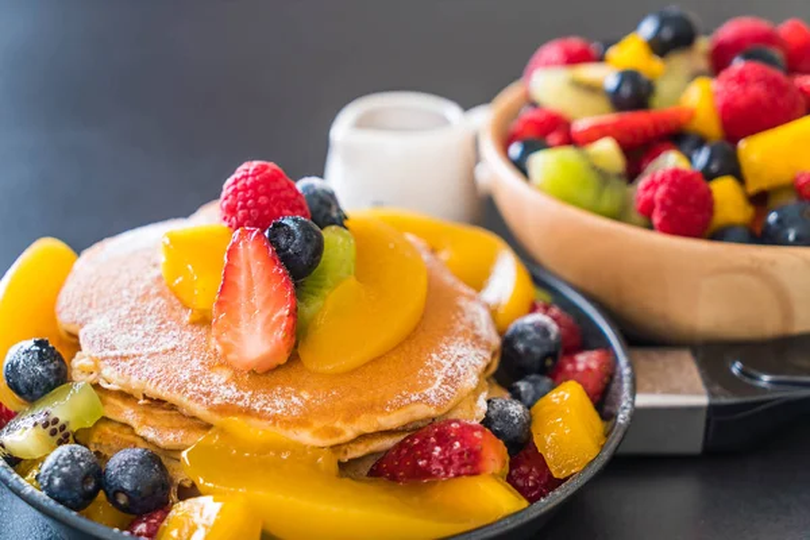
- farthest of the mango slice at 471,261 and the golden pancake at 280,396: mango slice
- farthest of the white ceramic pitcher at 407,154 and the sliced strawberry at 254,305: white ceramic pitcher
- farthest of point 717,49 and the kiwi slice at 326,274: point 717,49
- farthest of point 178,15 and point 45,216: point 178,15
